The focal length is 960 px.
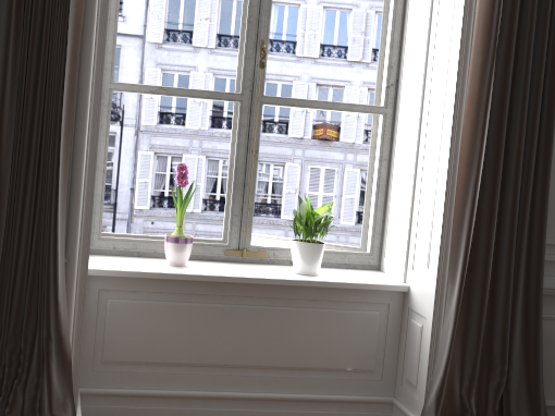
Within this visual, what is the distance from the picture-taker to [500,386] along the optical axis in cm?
407

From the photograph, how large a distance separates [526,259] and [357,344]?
2.88ft

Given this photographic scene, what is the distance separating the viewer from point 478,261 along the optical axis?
4061mm

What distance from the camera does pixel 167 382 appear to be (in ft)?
14.2

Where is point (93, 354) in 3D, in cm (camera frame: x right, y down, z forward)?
(-81, 64, 423)

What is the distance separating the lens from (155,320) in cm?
428

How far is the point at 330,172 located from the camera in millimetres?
7609

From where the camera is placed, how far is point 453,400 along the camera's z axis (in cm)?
410

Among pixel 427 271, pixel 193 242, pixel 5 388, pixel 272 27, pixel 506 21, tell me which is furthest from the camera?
pixel 272 27

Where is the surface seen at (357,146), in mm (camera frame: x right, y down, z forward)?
(629, -487, 7596)

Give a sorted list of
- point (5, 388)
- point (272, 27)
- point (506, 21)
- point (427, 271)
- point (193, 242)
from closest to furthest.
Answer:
1. point (5, 388)
2. point (506, 21)
3. point (427, 271)
4. point (193, 242)
5. point (272, 27)

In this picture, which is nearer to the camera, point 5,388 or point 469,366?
point 5,388

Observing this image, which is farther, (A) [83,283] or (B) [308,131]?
(B) [308,131]

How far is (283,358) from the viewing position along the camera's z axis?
443 centimetres

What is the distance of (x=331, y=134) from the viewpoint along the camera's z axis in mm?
7579

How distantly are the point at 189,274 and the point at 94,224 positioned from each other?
0.57m

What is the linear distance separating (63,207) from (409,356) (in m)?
1.74

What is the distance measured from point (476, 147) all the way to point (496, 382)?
98cm

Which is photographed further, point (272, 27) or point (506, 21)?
point (272, 27)

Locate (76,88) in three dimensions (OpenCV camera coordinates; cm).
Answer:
(-78, -47, 372)

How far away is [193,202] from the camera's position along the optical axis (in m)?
7.49

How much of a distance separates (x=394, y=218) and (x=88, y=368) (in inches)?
63.1

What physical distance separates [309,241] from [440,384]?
0.91 m
